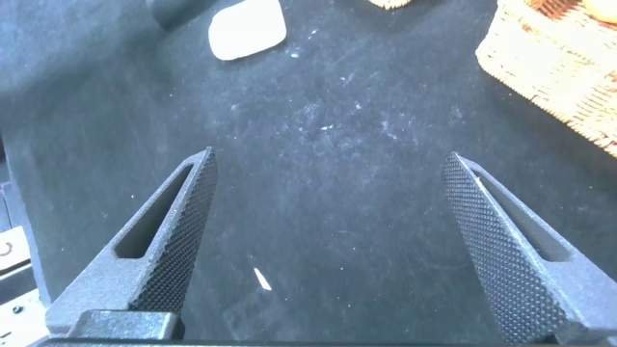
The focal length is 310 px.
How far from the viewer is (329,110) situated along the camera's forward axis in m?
0.308

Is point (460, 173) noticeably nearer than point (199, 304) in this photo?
Yes

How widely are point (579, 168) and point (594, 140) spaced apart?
25 millimetres

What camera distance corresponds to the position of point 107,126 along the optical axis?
0.370m

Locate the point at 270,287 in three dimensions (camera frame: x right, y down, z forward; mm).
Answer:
(-30, 92, 259)

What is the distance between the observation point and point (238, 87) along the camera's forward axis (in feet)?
1.135

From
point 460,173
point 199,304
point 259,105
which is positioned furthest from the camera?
point 259,105

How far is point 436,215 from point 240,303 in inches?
6.90

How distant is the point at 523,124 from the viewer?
25.9 cm

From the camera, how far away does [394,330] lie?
22.7cm

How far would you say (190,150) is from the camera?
32.8 centimetres

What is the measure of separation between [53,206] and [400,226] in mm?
369

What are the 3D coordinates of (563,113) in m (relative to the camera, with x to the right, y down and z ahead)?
(0.204, -0.050, 0.246)

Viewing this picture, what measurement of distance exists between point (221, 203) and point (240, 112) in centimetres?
10.1

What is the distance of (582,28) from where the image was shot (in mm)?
273

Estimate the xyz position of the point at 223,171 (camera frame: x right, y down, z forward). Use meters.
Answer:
(-0.083, -0.006, 0.311)

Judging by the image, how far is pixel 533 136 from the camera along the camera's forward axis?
0.832 ft

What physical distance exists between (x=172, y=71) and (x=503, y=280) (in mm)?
396

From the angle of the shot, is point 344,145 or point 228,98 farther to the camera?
point 228,98

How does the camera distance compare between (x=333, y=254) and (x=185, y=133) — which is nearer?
(x=333, y=254)

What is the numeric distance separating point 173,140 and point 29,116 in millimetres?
237

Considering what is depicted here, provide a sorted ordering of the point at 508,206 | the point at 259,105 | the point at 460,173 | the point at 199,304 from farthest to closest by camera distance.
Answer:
the point at 259,105 > the point at 199,304 > the point at 460,173 > the point at 508,206

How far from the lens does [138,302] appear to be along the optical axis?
0.233 feet
